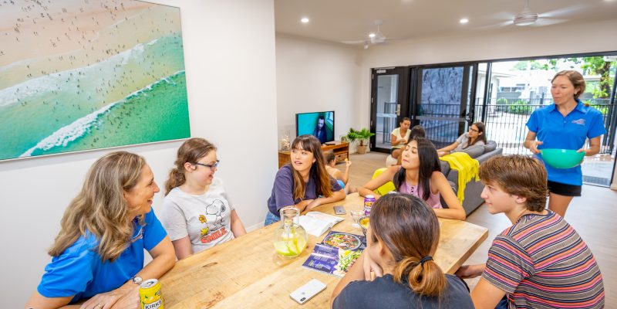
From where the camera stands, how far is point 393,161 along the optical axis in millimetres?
5023

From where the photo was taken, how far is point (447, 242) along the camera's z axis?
1.47 metres

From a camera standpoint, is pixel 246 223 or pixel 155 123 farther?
pixel 246 223

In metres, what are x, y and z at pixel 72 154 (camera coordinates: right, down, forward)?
(-1.55, 0.00, 1.99)

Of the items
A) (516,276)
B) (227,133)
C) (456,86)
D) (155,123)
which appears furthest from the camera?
(456,86)

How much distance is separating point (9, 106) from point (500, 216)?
14.5ft

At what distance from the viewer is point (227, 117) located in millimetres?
2760

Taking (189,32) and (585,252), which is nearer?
(585,252)

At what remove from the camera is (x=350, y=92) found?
715 centimetres

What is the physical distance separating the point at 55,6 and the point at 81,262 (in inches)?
67.0

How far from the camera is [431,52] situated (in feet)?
20.2

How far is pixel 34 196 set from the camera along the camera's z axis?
188cm

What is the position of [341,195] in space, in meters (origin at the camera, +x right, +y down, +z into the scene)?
(0.22, 0.28, 2.08)

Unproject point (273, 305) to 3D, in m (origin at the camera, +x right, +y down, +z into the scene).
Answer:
(-0.12, 0.50, 1.00)

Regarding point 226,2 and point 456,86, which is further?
point 456,86

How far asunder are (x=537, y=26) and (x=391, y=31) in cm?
225

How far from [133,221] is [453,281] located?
115 cm

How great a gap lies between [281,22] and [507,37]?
3.90 metres

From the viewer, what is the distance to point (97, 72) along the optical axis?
2.00 meters

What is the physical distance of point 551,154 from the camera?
2125 mm

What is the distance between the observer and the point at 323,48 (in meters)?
6.31

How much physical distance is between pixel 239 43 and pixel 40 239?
6.75ft

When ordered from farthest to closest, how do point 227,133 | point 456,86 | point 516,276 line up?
point 456,86
point 227,133
point 516,276
